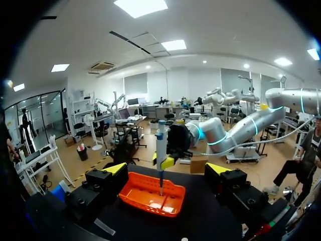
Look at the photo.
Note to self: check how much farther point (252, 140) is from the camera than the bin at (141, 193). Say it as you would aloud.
four feet

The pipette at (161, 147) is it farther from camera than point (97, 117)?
no

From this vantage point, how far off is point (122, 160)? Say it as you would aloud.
four feet

